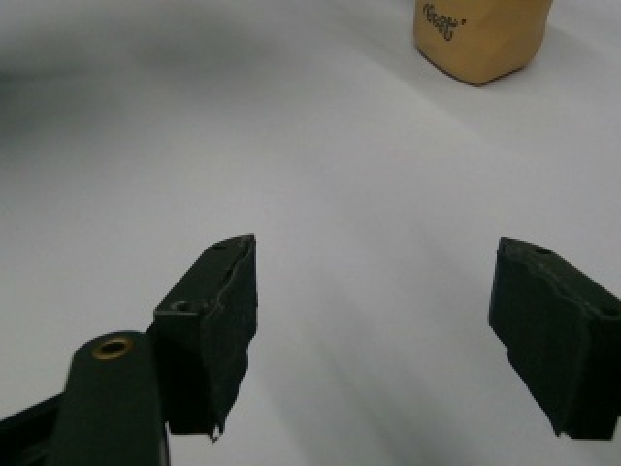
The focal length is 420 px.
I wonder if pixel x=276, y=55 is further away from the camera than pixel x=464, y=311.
yes
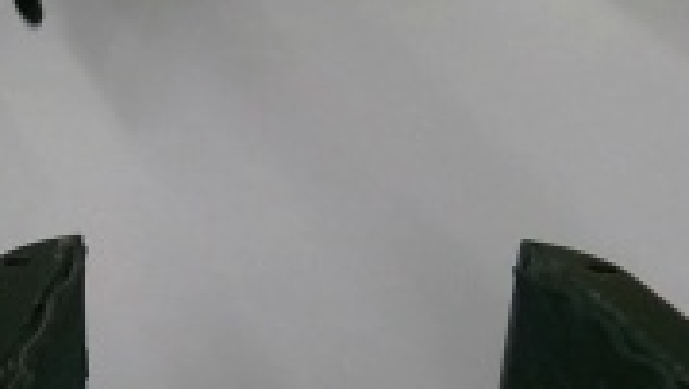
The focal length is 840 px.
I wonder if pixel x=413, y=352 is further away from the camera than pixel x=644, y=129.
no
